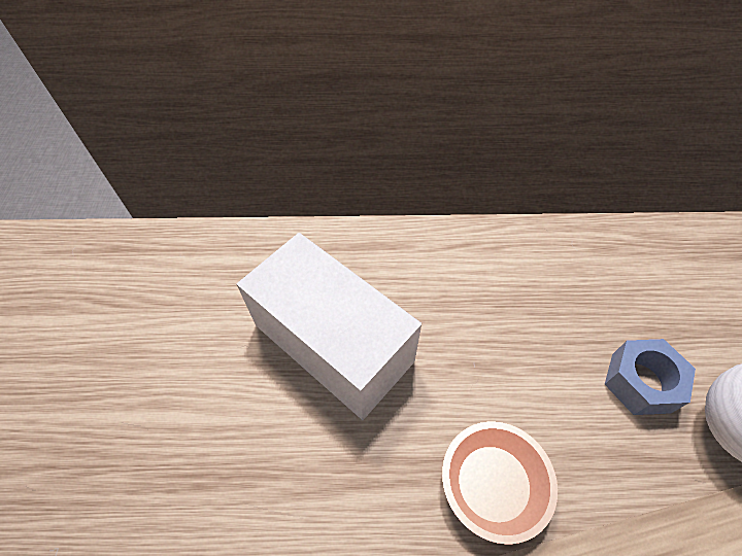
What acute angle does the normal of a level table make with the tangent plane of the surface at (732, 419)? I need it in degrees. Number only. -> 14
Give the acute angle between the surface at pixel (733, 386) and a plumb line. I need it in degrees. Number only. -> 26
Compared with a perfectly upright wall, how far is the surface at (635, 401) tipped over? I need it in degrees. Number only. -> 0
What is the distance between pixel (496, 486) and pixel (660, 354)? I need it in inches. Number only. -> 4.9
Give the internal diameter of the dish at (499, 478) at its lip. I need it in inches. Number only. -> 2.0
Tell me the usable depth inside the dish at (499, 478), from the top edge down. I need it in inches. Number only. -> 0.5
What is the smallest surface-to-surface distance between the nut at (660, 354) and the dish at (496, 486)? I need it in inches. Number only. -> 2.5
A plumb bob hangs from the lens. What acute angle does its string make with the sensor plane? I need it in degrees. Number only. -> 57
